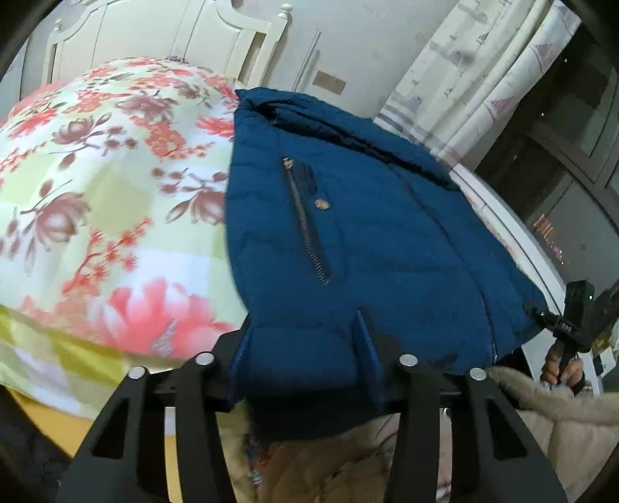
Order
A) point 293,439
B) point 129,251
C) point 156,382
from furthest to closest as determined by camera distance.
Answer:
point 129,251, point 293,439, point 156,382

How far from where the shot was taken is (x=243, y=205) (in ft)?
0.585

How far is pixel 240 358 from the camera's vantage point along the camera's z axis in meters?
0.082

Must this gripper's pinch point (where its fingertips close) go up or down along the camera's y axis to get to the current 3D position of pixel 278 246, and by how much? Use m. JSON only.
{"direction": "up", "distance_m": 0.042}

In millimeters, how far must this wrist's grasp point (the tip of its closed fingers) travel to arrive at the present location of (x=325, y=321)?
13

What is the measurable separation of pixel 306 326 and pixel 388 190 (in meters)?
0.231

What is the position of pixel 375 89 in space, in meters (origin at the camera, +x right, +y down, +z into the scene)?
(0.370, -0.974, 1.110)

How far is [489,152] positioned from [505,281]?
1115mm

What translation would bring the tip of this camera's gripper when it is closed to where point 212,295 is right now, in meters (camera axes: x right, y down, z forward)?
(-0.060, -0.011, 0.004)

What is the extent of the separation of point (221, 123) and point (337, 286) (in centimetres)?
30.1

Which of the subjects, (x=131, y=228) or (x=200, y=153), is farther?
(x=200, y=153)

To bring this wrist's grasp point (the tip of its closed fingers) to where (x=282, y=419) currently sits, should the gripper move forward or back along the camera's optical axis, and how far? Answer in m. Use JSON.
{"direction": "back", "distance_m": 0.029}

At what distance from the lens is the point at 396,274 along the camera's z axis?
0.189m

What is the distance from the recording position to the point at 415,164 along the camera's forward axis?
0.416m

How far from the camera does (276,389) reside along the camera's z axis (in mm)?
104

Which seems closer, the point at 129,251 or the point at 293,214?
the point at 129,251

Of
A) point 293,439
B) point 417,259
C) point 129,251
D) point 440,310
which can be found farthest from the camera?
point 417,259

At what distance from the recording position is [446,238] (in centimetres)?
27.6

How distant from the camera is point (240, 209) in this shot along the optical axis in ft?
0.571

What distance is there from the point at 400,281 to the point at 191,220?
17.2cm

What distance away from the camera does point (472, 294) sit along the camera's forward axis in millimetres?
215

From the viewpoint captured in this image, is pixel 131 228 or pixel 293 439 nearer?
pixel 293 439

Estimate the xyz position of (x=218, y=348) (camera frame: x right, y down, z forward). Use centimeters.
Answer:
(-3.7, 3.7, 8.5)

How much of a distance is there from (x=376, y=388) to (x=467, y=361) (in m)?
0.156

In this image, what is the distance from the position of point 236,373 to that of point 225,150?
0.822 feet

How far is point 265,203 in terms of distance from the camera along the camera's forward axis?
18.8 centimetres

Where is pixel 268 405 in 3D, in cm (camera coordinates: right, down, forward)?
(-2.2, 7.5, 10.2)
